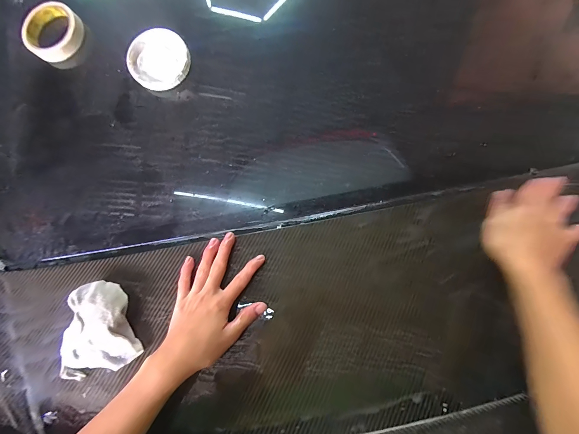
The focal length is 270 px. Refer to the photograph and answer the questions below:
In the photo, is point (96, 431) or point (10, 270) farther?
point (10, 270)

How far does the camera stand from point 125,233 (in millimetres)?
438

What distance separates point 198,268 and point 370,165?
0.995 feet

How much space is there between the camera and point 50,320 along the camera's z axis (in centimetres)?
39.6

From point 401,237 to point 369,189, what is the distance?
0.292 ft

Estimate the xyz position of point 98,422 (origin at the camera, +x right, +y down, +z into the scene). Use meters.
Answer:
(-0.207, 0.224, 0.299)

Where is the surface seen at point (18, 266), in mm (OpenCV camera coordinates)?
(-417, 77, 424)

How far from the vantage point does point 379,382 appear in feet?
1.168

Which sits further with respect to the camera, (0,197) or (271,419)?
(0,197)

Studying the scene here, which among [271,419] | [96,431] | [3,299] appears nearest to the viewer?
[96,431]

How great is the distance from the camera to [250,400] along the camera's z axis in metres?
0.355

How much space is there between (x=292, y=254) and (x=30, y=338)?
39.0 cm

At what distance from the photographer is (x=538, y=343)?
28.3 cm

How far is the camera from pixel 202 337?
33.5 cm

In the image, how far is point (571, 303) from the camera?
290mm

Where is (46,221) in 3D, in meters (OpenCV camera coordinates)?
(-0.384, 0.007, 0.437)

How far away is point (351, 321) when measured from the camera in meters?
0.381

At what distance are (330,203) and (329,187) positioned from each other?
0.025m

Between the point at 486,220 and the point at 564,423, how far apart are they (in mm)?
235

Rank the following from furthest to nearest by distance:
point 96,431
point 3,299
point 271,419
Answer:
point 3,299
point 271,419
point 96,431

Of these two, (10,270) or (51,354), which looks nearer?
(51,354)

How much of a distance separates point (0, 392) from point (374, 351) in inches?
19.68

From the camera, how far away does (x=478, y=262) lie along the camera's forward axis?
15.02 inches
